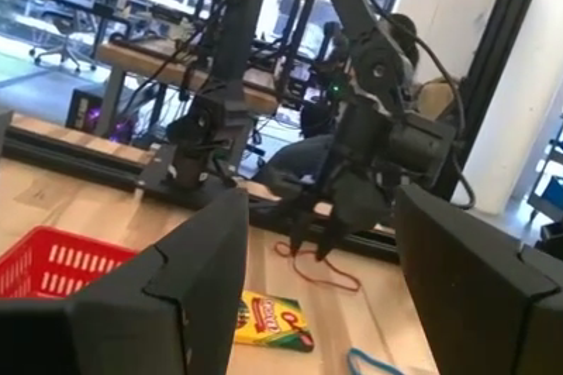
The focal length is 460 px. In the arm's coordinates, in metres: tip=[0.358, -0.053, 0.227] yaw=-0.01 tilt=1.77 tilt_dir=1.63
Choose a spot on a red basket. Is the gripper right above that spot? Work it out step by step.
Red basket: at (55, 261)
Going straight down, the gripper lands: below the picture
Error right in the picture ≈ -0.158 m
Error up in the picture ≈ 0.261 m
Picture right, in the arm's axes = (cos(yaw), sin(yaw)) = (cos(-0.01), sin(-0.01)) = (1.000, -0.010)
Picture up, in the arm's axes = (-sin(yaw), cos(yaw)) = (0.010, 1.000)
Move = error right · picture right + error up · picture up = -0.158 · (1.000, -0.010) + 0.261 · (0.010, 1.000) = (-0.155, 0.263) m
Goal = tip + move = (0.358, -0.053) + (-0.155, 0.263) = (0.203, 0.210) m
Length of the move = √((-0.155)² + 0.263²) = 0.305 m
Lined up (within 0.02 m)? 0.305 ≥ 0.02, so no
